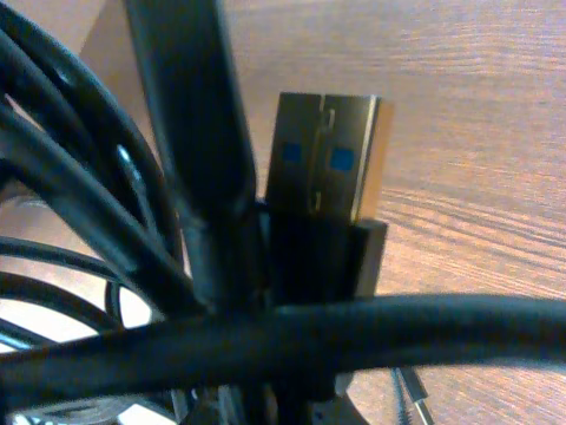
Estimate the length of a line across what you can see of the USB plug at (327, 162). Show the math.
Real size ≈ 2.9 cm
Opposite edges: (320, 215), (337, 96)
Size in pixels = √((337 − 320)² + (215 − 96)²) = 120 px
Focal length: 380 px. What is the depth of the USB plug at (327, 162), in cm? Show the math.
Distance = focal length × real size / size in pixels = 380 × 2.9 / 120 = 9.2 cm
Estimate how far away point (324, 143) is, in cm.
9.1
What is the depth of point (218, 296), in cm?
7.2
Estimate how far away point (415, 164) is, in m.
0.366
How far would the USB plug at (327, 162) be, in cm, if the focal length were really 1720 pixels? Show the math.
Distance = focal length × real size / size in pixels = 1720 × 2.9 / 120 = 41.6 cm
